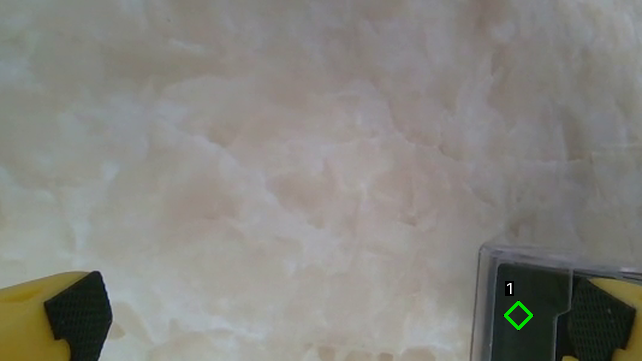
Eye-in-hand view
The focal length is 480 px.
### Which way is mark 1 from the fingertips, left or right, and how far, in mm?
104 mm to the right.

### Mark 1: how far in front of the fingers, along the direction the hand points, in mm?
128 mm.

